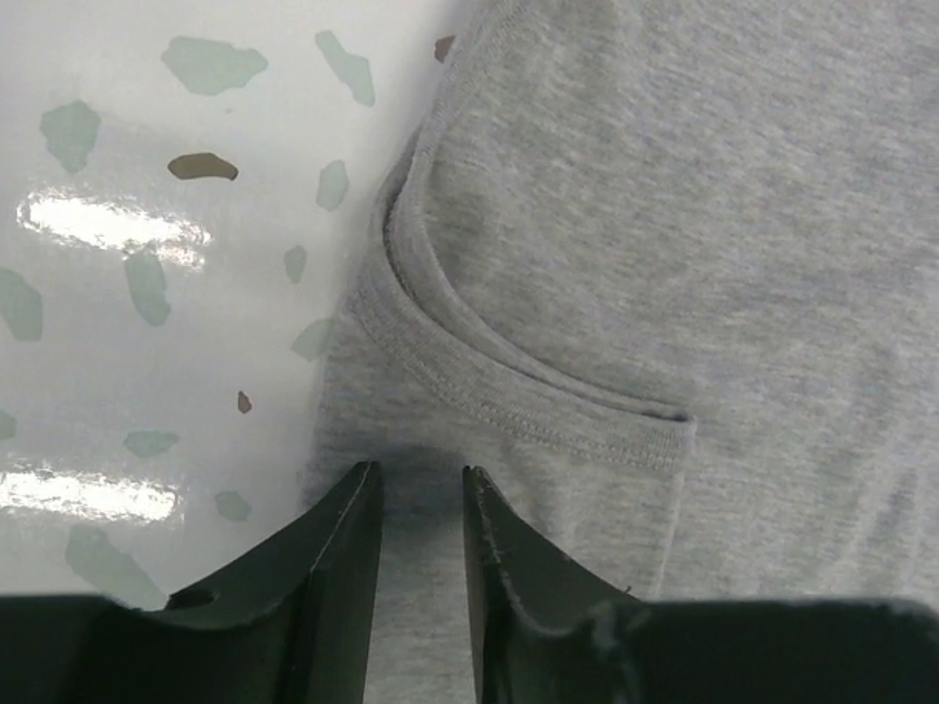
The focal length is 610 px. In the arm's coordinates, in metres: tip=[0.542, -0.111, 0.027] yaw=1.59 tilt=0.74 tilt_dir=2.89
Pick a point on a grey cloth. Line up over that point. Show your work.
Grey cloth: pixel (645, 294)
Where the gripper would land: (416, 469)
Error right in the picture ≈ 0.064 m
Error up in the picture ≈ 0.044 m
Picture right, in the arm's axes = (cos(yaw), sin(yaw)) = (cos(1.59), sin(1.59)) = (-0.019, 1.000)
Picture up, in the arm's axes = (-sin(yaw), cos(yaw)) = (-1.000, -0.019)
Move = error right × picture right + error up × picture up = 0.064 × (-0.019, 1.000) + 0.044 × (-1.000, -0.019) = (-0.045, 0.063) m
New position = tip + move = (0.542, -0.111) + (-0.045, 0.063) = (0.497, -0.048) m
Distance to move = √((-0.045)² + 0.063²) = 0.077 m
Lined up already (within 0.02 m)? 0.077 ≥ 0.02, so no
